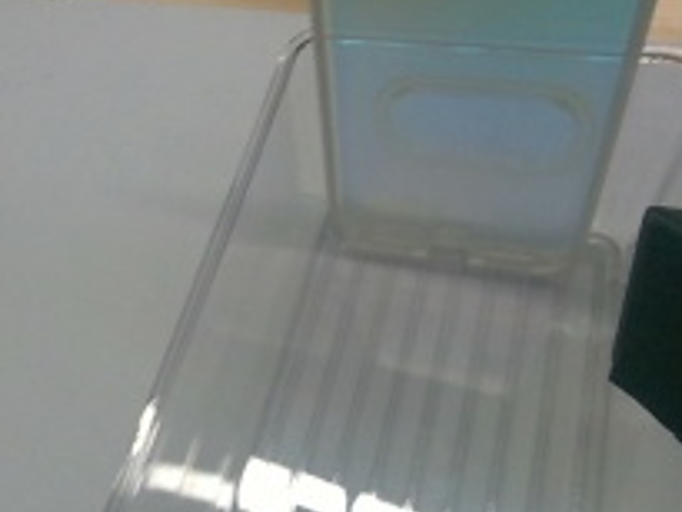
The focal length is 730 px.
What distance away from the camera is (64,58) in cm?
30.6

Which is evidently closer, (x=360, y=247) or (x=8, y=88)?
(x=360, y=247)

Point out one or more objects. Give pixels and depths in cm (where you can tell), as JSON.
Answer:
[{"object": "phone", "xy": [477, 54], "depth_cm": 18.5}, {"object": "clear tray", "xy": [254, 403]}]

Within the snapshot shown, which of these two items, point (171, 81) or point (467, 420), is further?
point (171, 81)

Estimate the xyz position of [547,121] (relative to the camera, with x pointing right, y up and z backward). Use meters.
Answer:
(0.052, 0.035, -0.196)

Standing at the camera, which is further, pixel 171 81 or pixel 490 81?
pixel 171 81

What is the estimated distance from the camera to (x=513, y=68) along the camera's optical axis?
186mm

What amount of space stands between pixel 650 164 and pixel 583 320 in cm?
6.1

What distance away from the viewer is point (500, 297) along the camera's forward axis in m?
0.224

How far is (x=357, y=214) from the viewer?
9.33 inches

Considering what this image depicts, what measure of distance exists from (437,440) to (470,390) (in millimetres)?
17

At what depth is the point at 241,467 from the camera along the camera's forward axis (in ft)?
0.665

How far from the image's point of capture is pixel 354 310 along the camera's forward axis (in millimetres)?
226

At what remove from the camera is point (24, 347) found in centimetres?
23.0

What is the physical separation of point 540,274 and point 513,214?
2.0cm

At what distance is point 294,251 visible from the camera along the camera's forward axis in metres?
0.241

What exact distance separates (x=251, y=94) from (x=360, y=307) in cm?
10.5

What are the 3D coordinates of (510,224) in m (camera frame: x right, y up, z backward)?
(0.049, 0.010, -0.227)
